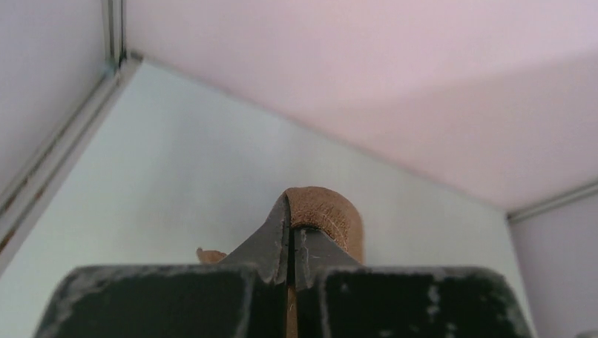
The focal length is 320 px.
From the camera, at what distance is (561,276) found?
838mm

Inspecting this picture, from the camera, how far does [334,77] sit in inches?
26.92

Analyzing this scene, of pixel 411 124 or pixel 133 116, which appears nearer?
pixel 133 116

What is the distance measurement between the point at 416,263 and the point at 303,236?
733 mm

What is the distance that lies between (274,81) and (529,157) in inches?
26.14

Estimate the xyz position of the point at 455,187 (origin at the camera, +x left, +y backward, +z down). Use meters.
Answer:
(-0.464, -0.942, 0.056)

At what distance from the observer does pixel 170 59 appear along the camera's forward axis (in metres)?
0.700

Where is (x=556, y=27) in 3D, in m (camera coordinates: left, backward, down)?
(-0.435, -0.536, -0.240)

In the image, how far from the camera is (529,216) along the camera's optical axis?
0.972 m

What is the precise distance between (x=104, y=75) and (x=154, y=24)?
0.161m

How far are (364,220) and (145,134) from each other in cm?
50.3

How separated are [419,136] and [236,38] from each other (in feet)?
1.592

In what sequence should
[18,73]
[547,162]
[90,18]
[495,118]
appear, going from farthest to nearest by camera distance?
[547,162]
[495,118]
[90,18]
[18,73]

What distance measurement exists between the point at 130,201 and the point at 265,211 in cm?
24.4

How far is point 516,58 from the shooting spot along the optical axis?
592 mm

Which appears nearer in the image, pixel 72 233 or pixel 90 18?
pixel 72 233

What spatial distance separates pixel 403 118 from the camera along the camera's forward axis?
75.1 cm

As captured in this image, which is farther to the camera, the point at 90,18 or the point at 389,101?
the point at 389,101

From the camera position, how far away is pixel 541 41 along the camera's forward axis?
0.560 metres

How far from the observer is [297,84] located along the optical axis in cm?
70.9

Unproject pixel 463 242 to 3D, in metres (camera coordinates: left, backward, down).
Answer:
(-0.440, -0.850, 0.198)

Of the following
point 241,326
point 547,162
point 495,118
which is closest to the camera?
point 241,326

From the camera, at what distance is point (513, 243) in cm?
98.5
